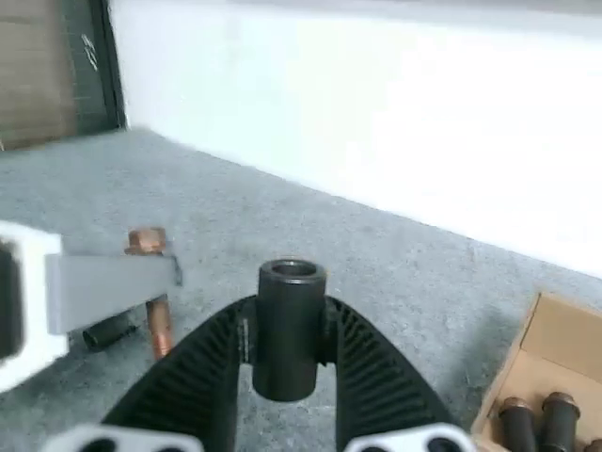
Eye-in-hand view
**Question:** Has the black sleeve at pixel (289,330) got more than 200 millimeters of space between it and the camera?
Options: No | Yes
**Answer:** No

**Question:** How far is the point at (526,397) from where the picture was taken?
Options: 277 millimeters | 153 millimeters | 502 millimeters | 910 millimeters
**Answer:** 277 millimeters

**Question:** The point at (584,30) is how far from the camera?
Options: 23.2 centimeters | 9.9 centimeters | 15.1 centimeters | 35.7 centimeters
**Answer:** 35.7 centimeters

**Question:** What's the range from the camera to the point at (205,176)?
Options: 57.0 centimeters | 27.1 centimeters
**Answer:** 57.0 centimeters

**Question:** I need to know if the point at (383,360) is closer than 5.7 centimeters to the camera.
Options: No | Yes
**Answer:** No

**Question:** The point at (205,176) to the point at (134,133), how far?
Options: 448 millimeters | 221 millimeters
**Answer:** 221 millimeters

